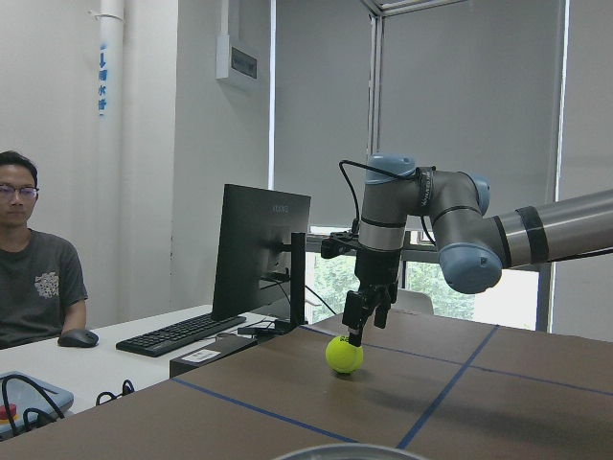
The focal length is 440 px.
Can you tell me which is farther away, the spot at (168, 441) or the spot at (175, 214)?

The spot at (175, 214).

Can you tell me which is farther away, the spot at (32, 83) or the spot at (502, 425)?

The spot at (32, 83).

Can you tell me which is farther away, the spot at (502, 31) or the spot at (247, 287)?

The spot at (502, 31).

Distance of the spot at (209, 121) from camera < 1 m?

No.

